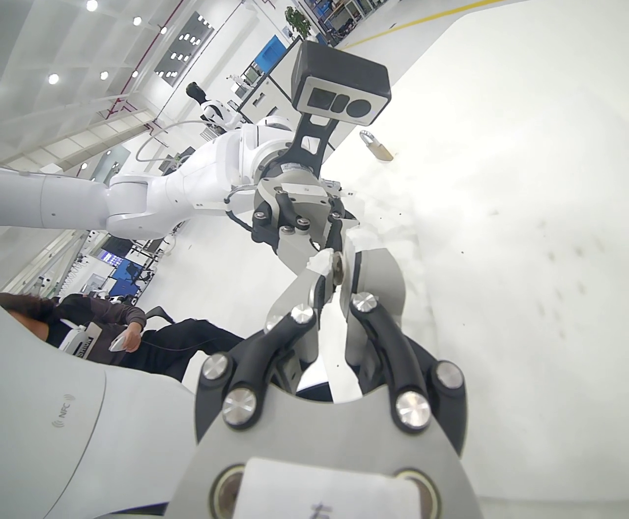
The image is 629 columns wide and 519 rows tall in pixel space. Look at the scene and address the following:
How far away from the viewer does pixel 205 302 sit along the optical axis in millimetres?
2635

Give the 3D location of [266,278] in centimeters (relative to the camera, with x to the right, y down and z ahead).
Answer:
(-45.4, 27.7, 211.3)

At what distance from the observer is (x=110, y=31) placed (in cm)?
337.8

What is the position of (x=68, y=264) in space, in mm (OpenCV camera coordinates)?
(-4258, 286, 3667)

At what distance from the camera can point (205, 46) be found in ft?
15.424

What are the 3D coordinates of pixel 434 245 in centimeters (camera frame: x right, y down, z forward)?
(12.6, -0.3, 24.9)

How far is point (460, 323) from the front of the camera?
19.4cm

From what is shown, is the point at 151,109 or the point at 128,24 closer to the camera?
the point at 128,24

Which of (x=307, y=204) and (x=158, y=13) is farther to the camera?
(x=158, y=13)

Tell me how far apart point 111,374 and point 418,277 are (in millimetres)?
435

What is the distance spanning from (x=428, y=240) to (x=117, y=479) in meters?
0.471

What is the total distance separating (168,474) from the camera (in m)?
0.264

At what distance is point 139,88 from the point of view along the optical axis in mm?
4887

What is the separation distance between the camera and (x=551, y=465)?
116mm

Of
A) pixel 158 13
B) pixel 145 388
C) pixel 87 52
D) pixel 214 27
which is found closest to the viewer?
pixel 145 388

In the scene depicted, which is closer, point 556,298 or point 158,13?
point 556,298

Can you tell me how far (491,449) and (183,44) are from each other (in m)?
6.969

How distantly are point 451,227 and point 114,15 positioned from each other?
584.3cm

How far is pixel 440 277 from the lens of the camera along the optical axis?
227mm

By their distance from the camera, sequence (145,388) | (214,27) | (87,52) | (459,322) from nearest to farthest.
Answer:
(459,322)
(145,388)
(87,52)
(214,27)

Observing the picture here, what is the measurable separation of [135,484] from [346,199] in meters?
0.504

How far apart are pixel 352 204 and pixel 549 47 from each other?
0.330 meters

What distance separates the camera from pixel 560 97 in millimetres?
224
